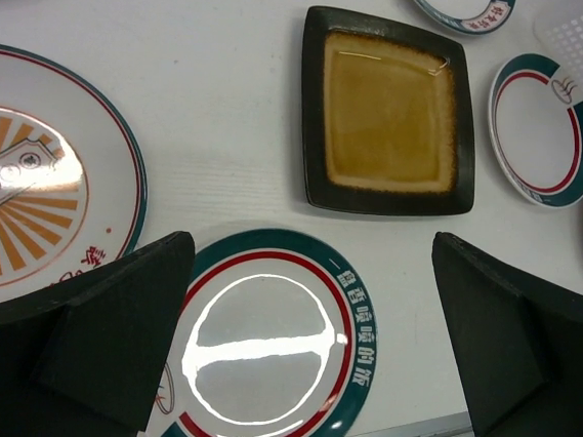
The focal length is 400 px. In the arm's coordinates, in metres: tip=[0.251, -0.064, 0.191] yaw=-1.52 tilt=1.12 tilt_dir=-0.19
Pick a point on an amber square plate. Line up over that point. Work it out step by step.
Amber square plate: at (388, 112)
Going straight down, the gripper lands at: (220, 254)
Gap right in the picture ≈ 0.164 m
Gap up in the picture ≈ 0.145 m
Picture right, in the arm's axes = (cos(yaw), sin(yaw)) = (cos(-1.52), sin(-1.52)) = (0.051, -0.999)
Picture up, in the arm's axes = (-sin(yaw), cos(yaw)) = (0.999, 0.051)
Move = gap right · picture right + gap up · picture up = 0.164 · (0.051, -0.999) + 0.145 · (0.999, 0.051) = (0.153, -0.156) m
Goal = tip + move = (0.251, -0.064) + (0.153, -0.156) = (0.404, -0.220) m
Distance to move = √(0.153² + (-0.156)²) = 0.219 m
Already lined up (within 0.02 m)? 0.219 ≥ 0.02, so no
